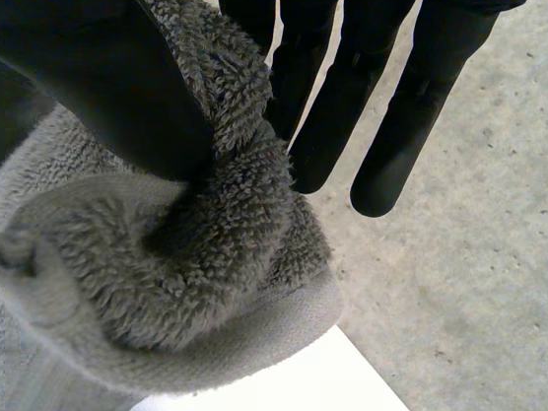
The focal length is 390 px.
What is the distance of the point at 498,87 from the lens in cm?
59.9

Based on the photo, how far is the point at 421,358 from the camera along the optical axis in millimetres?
660

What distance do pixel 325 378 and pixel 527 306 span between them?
1.054 feet

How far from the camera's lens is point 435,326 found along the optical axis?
0.649 meters

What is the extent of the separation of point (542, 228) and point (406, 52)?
34.1 cm

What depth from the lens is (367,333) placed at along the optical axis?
697 mm

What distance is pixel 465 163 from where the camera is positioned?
2.038ft

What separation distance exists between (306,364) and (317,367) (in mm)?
27

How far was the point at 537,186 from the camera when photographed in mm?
583

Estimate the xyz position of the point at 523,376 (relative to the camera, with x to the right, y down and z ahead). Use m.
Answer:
(0.375, 0.256, 0.600)

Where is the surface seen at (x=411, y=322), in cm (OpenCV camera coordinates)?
(23.1, 19.8, 66.5)

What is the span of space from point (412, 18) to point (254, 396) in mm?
616

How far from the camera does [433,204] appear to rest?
643 mm

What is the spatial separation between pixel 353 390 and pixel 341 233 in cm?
25.9

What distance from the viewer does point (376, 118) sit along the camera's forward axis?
2.214ft

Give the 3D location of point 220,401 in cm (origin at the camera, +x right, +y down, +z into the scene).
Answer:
(-5.5, 20.2, 39.6)

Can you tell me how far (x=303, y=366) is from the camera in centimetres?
54.5

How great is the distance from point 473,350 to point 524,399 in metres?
0.092

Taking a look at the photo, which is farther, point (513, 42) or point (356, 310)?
point (356, 310)

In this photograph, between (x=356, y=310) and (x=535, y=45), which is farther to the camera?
(x=356, y=310)
